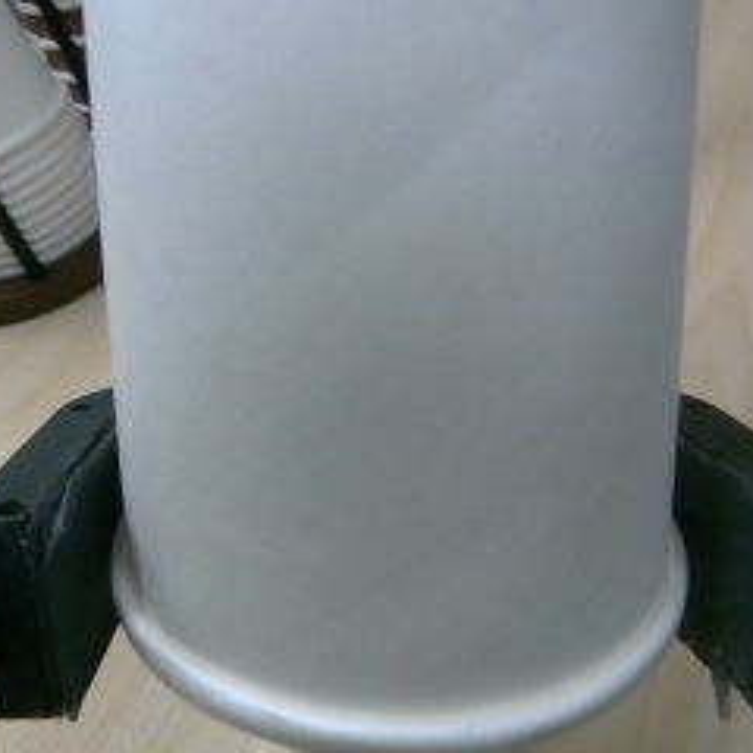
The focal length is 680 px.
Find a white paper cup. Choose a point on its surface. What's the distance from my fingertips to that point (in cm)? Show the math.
Where the fingertips would meet: at (381, 422), depth ≈ 11.4 cm
White paper cup: at (393, 167), depth ≈ 5.1 cm
Forward = object depth - fingertip depth = 5.1 - 11.4 = -6.3 cm
Right of the fingertips ≈ -0.4 cm
Down from the fingertips ≈ -2.3 cm
Distance = √(forward² + right² + down²) = √((-6.3)² + (-0.4)² + (-2.3)²) = 6.7 cm
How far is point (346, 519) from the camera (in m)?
0.058
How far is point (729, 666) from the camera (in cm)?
7.5
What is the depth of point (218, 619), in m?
0.066
